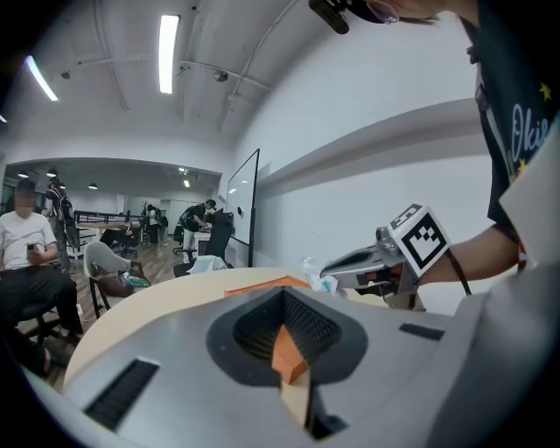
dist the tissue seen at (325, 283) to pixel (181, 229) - 3.220 meters.
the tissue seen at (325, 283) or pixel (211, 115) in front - The tissue seen at (325, 283).
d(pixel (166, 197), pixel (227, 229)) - 4.303 meters.
